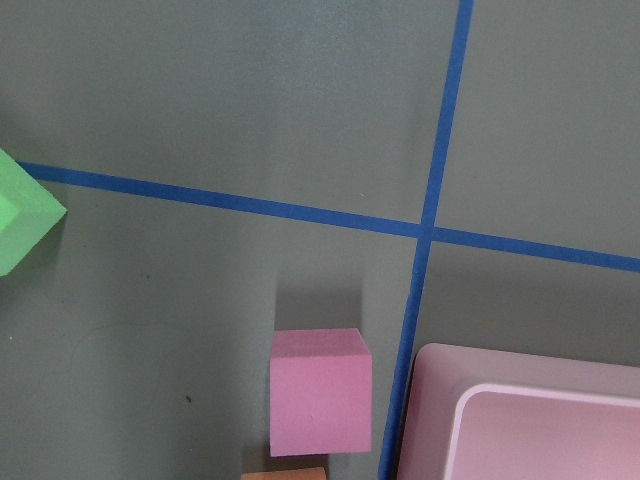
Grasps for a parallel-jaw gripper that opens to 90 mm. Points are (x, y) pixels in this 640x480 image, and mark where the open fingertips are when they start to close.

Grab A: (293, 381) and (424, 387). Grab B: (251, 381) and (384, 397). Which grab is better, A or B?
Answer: B

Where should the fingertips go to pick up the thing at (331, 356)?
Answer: [[256, 387], [380, 385]]

